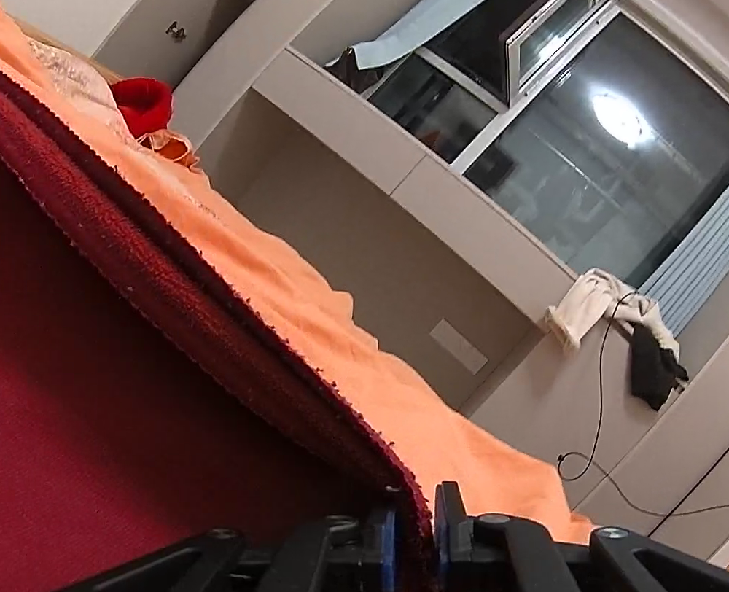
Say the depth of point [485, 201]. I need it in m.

Its depth is about 1.703 m.

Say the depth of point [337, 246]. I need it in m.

Its depth is about 2.352 m.

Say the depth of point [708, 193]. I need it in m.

Its depth is about 2.268 m.

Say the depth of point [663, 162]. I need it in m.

Its depth is about 2.317 m.

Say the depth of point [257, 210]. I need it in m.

Its depth is about 2.438 m.

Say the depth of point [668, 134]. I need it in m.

Its depth is about 2.302 m.

